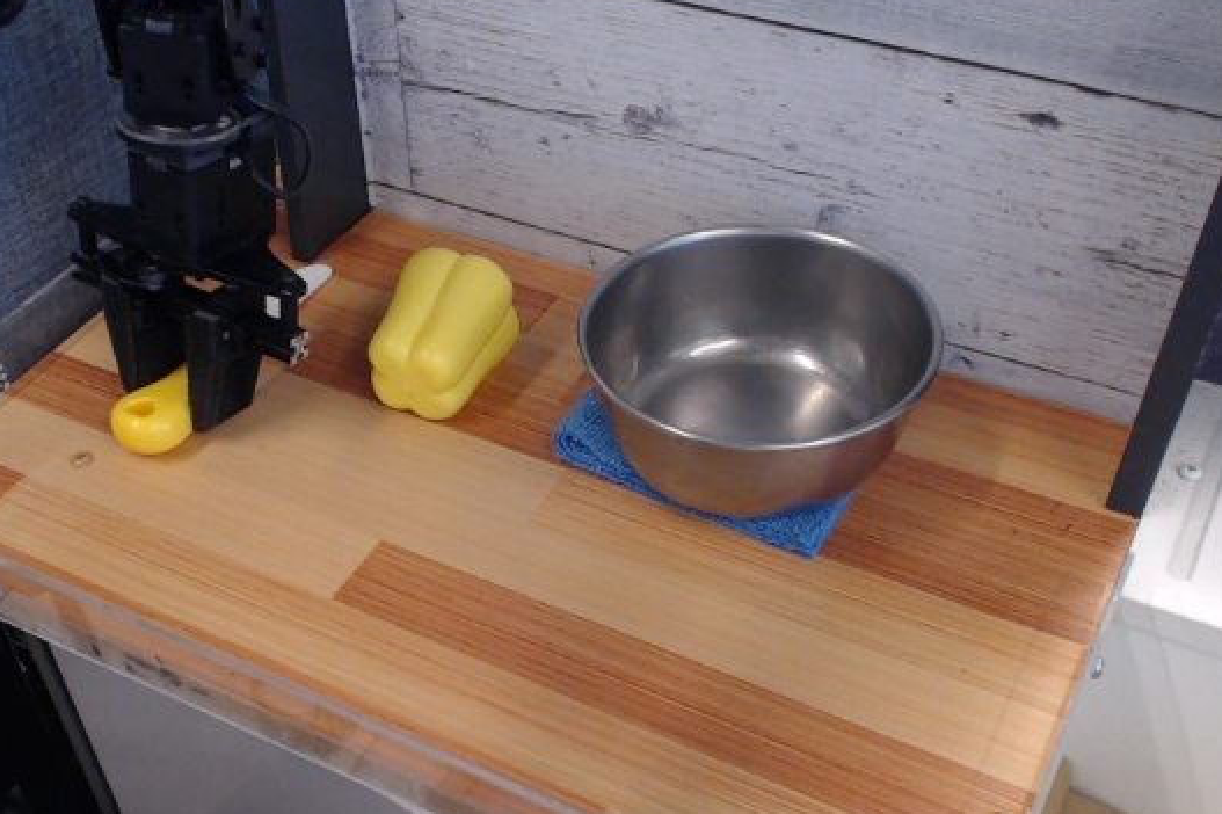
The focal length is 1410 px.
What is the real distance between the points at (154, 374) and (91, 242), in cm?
5.3
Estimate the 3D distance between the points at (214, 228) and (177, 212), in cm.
1.5
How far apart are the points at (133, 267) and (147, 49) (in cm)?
8.7
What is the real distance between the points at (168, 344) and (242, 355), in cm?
4.8
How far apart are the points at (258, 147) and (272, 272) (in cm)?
4.5
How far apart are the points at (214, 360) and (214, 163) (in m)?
0.068
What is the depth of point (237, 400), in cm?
52.6
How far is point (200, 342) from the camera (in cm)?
49.5
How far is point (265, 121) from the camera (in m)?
0.489
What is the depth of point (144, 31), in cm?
44.3
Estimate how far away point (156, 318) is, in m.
0.530
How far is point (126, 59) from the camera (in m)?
0.448
